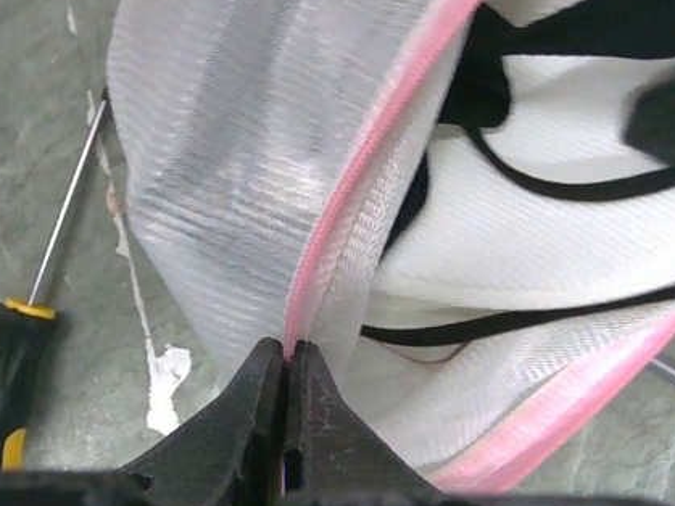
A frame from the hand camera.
Question: Of the point at 74,41 and the point at 314,120, which has the smaller depth?
Answer: The point at 314,120.

Question: Find the distance between the point at 68,89 and the camera. [inches]
Answer: 7.9 inches.

Question: Estimate the distance from the camera to the point at 66,248. [inches]
Answer: 8.2 inches.

Question: Not the pixel distance, the real one: how far is the point at 218,237 from the point at 87,153, in inches?
Answer: 3.2 inches.

Question: In this picture, how far from the camera is the point at 218,237, in inches?
Answer: 5.7 inches.

